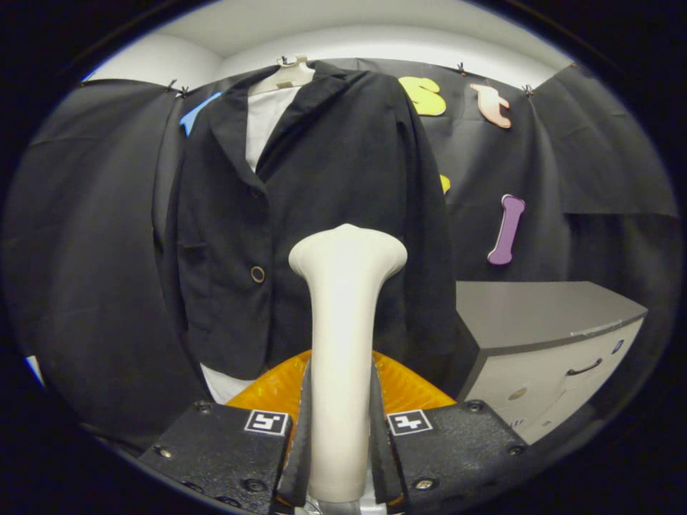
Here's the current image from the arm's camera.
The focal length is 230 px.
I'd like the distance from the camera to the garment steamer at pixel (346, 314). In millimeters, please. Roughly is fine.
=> 128
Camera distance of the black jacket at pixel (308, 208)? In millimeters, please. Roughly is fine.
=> 276
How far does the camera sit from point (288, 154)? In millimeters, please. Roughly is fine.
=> 276
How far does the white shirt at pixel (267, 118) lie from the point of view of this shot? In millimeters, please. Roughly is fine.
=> 281
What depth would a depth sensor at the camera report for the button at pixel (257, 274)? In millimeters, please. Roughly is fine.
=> 274
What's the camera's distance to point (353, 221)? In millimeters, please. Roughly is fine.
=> 272
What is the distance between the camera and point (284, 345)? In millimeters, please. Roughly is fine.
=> 281
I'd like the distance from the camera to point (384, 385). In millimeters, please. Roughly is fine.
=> 95
